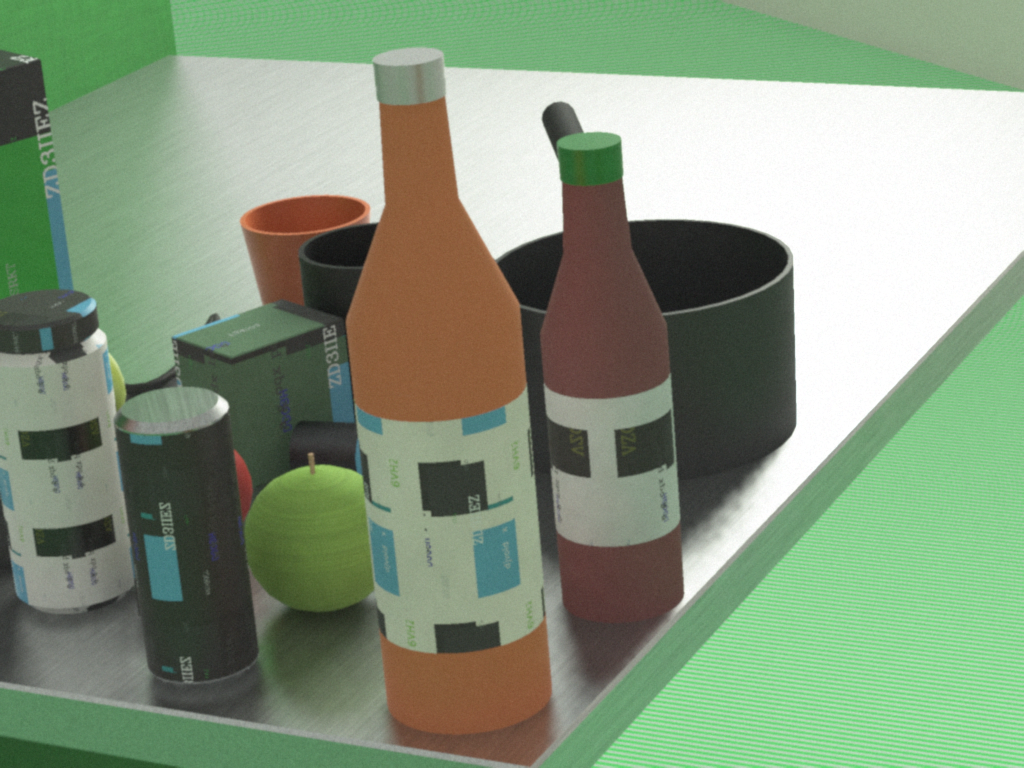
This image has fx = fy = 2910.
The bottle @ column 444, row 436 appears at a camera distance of one hundred twenty-five centimetres.
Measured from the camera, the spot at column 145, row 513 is one hundred thirty-three centimetres away.
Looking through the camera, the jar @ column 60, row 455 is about one hundred forty-two centimetres away.
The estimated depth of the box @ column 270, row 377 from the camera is one hundred fifty-eight centimetres.
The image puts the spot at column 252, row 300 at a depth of one hundred ninety centimetres.
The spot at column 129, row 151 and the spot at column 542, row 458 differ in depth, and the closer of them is the spot at column 542, row 458.
